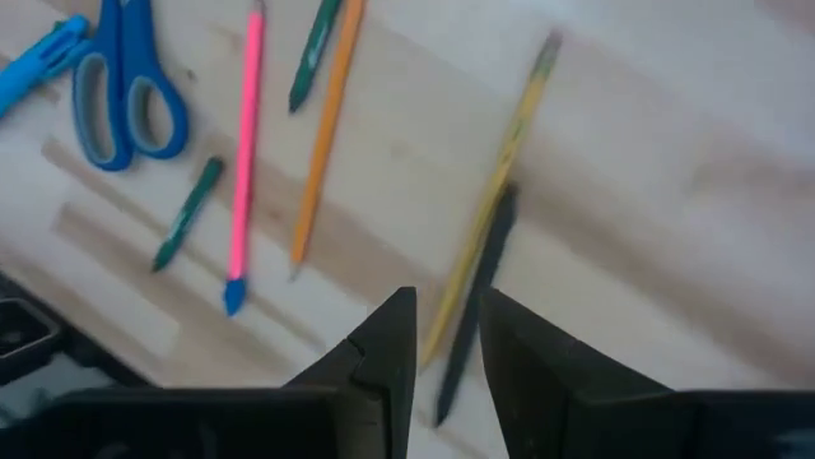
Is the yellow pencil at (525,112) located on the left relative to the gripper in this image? No.
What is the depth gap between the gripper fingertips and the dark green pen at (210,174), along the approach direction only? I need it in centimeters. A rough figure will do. 14 centimeters.
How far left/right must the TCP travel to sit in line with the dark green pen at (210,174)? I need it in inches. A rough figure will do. Left by 5 inches.
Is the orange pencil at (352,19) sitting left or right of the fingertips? Left.
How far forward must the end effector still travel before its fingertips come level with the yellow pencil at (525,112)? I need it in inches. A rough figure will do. 5 inches.
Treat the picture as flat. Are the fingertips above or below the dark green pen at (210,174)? Below.
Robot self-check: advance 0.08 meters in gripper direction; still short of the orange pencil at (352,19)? Yes.
